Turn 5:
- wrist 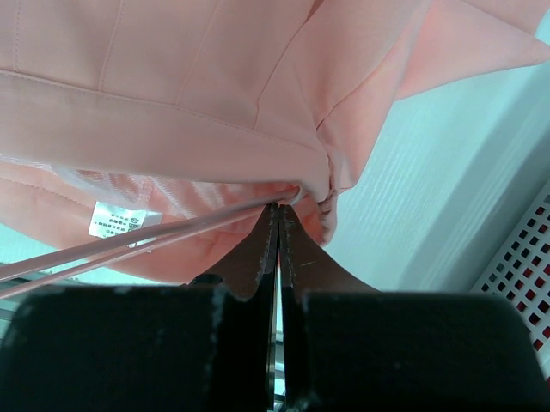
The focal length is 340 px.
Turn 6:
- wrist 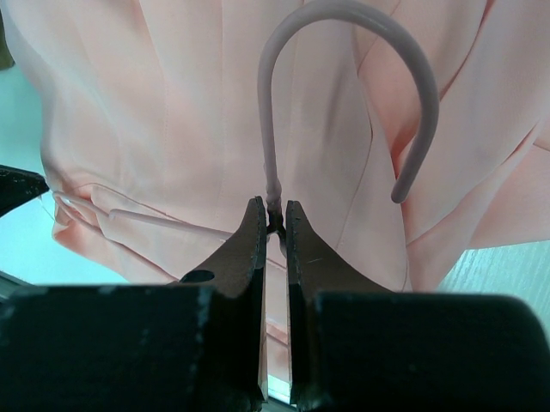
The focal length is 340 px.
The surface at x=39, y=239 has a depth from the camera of 33.8 centimetres.
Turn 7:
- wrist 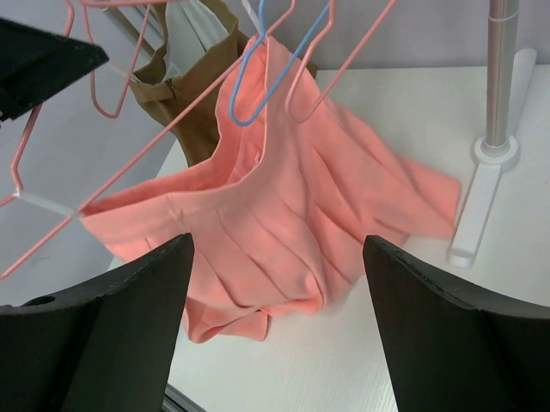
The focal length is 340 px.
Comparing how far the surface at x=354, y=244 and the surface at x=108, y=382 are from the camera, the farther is the surface at x=354, y=244.
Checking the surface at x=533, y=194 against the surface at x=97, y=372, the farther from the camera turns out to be the surface at x=533, y=194.
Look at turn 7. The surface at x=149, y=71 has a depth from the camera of 47.0 centimetres.
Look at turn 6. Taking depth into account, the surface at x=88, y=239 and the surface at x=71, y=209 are 3.1 centimetres apart.
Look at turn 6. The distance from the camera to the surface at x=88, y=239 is 32.0 centimetres.
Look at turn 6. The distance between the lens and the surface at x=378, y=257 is 21.9 centimetres.
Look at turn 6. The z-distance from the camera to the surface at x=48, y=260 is 34.1 centimetres.
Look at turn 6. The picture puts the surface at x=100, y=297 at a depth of 4.2 centimetres.
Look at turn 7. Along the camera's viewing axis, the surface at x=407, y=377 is 10.6 centimetres out.
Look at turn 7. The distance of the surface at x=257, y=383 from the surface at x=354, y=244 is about 26.8 centimetres.
